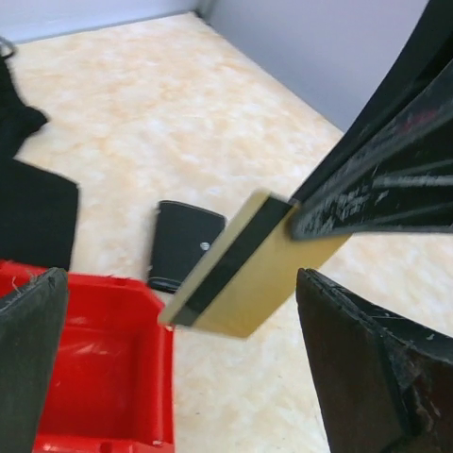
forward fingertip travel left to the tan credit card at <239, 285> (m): 0.018
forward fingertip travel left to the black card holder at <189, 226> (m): 0.200
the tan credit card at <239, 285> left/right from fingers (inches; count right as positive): +1.1
